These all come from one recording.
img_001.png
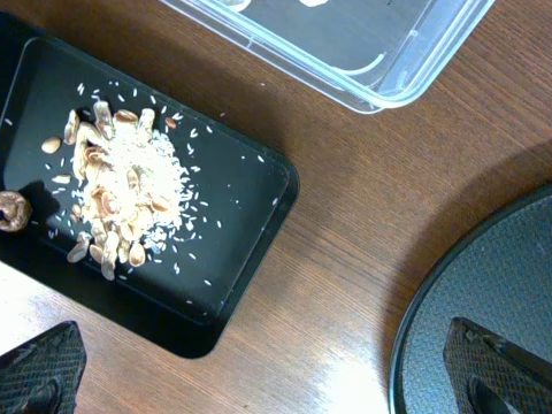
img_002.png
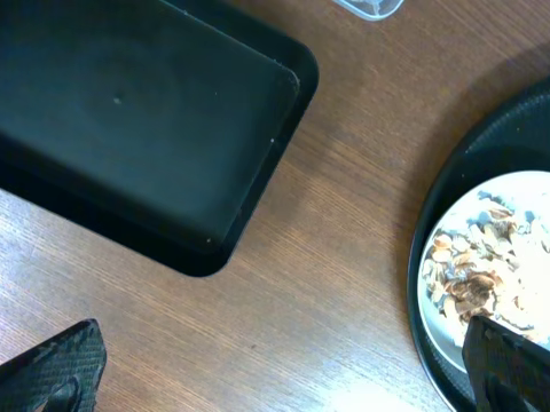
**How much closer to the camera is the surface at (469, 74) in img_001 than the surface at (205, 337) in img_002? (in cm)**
4.5 centimeters

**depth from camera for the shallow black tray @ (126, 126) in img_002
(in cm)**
30.6 centimeters

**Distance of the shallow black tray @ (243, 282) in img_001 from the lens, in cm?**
32.3 centimeters

